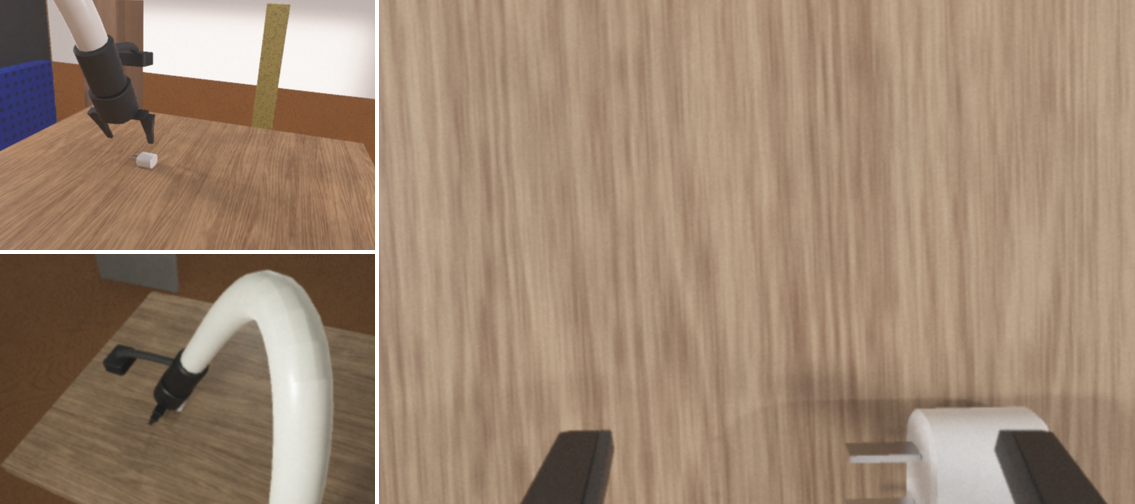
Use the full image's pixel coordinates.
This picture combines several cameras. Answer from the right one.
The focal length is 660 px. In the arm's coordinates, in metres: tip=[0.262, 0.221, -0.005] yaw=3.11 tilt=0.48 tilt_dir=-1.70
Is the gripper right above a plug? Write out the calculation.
Plug: at (945, 467)
Going straight down, the gripper lands at: (785, 378)
Error right in the image ≈ 0.030 m
Error up in the image ≈ -0.012 m
Image right, in the arm's axes = (cos(yaw), sin(yaw)) = (cos(3.11), sin(3.11)) = (-1.000, 0.032)
Image up, in the arm's axes = (-sin(yaw), cos(yaw)) = (-0.032, -1.000)
Move = error right * image right + error up * image up = 0.030 * (-1.000, 0.032) + (-0.012) * (-0.032, -1.000) = (-0.030, 0.013) m
Target = tip + move = (0.262, 0.221) + (-0.030, 0.013) = (0.232, 0.234) m
Length of the move = sqrt((-0.030)^2 + 0.013^2) = 0.033 m
Lined up (within 0.02 m)? 0.033 >= 0.02, so no
